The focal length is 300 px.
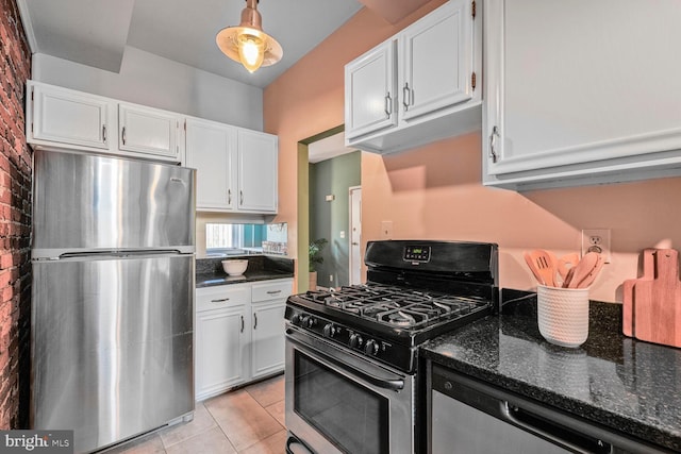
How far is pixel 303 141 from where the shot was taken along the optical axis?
286 centimetres

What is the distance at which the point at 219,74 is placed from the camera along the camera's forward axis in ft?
10.1

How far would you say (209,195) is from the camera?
2.69 metres

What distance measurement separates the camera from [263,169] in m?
3.04

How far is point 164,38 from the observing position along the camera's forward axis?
99.0 inches

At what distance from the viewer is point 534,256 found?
113 cm

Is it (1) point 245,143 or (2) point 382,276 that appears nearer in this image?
(2) point 382,276

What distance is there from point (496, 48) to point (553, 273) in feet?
2.83

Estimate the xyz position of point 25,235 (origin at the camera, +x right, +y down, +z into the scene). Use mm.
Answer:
(-1901, 51, 1829)

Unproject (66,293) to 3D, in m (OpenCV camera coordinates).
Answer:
(-1.47, 0.36, 1.63)

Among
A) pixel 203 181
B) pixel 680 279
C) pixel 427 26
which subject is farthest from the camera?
pixel 203 181

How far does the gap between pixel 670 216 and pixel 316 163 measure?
587 centimetres

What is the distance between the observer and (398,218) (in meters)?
1.93

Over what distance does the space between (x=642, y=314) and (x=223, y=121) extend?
3349mm

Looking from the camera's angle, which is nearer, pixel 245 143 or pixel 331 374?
pixel 331 374

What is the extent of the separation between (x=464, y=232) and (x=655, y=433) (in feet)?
3.54

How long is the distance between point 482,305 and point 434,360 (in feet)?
1.65

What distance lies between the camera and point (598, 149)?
0.91 m

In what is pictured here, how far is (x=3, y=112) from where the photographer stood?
1.50 meters

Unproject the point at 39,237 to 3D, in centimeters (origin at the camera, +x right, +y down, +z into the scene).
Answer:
(-156, 6, 158)

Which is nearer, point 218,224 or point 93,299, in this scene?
point 93,299

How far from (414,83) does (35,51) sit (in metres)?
2.71

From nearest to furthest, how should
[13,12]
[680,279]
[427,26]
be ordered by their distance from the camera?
[680,279] < [427,26] < [13,12]
